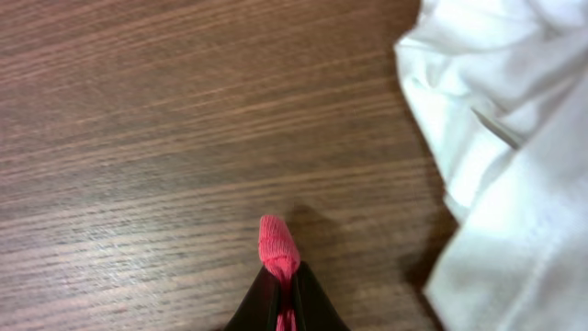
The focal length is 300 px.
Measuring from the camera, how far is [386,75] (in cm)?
10.3

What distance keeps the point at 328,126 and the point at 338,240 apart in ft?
0.128

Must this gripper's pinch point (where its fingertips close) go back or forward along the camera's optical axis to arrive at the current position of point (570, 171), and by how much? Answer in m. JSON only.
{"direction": "back", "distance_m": 0.018}

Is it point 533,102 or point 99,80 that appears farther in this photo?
point 99,80

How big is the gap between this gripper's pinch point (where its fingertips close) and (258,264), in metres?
0.013

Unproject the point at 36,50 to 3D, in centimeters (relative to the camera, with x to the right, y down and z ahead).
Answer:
(-10.3, -4.6, 11.9)

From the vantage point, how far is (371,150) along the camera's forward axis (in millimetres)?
101

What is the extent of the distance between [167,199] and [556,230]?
11.8cm

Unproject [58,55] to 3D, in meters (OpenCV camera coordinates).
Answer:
(-0.093, -0.043, 0.118)

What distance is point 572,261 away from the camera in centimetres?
7.8

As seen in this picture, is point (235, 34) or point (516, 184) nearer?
point (516, 184)

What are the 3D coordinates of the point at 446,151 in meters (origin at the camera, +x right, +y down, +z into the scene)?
(0.049, -0.004, 0.093)

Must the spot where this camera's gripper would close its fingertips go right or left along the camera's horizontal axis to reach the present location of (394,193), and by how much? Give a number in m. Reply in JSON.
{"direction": "right", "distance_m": 0.035}

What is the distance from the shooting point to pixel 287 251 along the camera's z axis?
89 millimetres

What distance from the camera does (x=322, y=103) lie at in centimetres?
10.5

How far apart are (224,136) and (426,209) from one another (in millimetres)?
73

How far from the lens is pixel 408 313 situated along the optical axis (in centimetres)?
9.5

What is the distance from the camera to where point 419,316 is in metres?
0.095

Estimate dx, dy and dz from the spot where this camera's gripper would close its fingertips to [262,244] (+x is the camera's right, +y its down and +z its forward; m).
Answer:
(-0.009, -0.009, 0.001)

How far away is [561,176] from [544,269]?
2.6 centimetres

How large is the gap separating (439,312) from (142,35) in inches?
5.60

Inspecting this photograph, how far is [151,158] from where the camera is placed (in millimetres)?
109

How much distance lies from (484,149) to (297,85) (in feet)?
0.204

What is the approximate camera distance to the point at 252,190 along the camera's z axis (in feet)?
0.342

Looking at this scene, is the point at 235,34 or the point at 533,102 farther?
the point at 235,34
